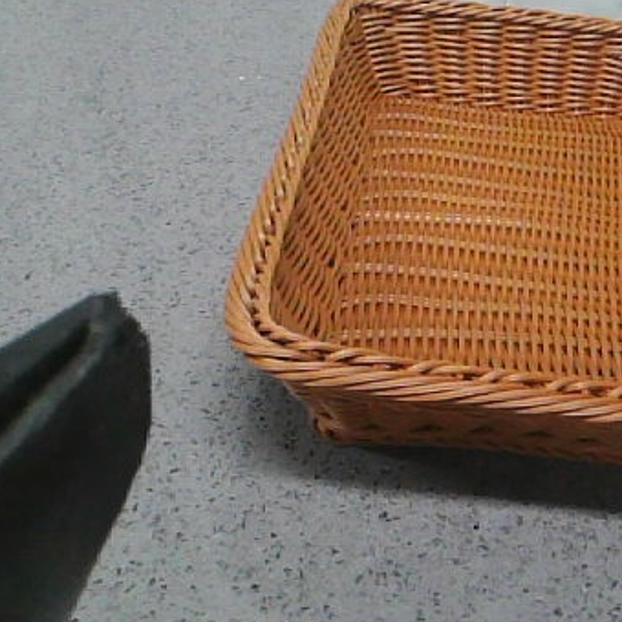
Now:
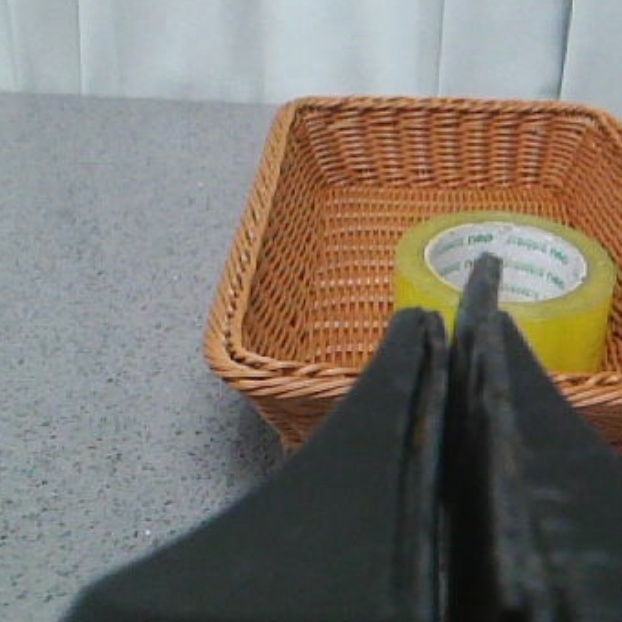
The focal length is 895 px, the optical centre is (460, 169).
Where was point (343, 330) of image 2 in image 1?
[386, 275]
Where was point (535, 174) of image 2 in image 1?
[612, 104]
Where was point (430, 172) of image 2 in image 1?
[495, 91]
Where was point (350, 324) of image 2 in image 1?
[394, 269]
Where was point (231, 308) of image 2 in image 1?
[260, 259]
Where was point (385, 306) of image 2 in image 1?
[434, 250]
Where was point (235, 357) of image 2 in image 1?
[259, 328]
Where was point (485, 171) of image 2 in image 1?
[557, 95]
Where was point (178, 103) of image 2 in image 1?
out of view
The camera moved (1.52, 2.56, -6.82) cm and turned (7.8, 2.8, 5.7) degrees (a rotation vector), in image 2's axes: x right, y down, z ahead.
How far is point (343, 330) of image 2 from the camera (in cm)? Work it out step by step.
Same point in image 1: (386, 275)
Lens distortion: small
Corrected for the turn = (386, 275) rotated by (-7.8, -2.8, -5.7) degrees = (357, 411)
Disparity in y = 411 - 330 = 81 px
Pixels from centre = 411 - 169 = 242 px
Depth = (focal length * move down - pixels from centre * move ahead) / disparity = (895 * 2.56 - 242 * (-6.82)) / 81 = (2291.2 - (-1650.44)) / 81 = 3941.64 / 81 = 48.7 cm
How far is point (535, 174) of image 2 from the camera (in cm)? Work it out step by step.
Same point in image 1: (612, 104)
Lens distortion: small
Corrected for the turn = (612, 104) rotated by (-7.8, -2.8, -5.7) degrees = (566, 213)
Disparity in y = 213 - 174 = 39 px
Pixels from centre = 213 - 169 = 44 px
Depth = (focal length * move down - pixels from centre * move ahead) / disparity = (895 * 2.56 - 44 * (-6.82)) / 39 = (2291.2 - (-300.08)) / 39 = 2591.28 / 39 = 66.4 cm
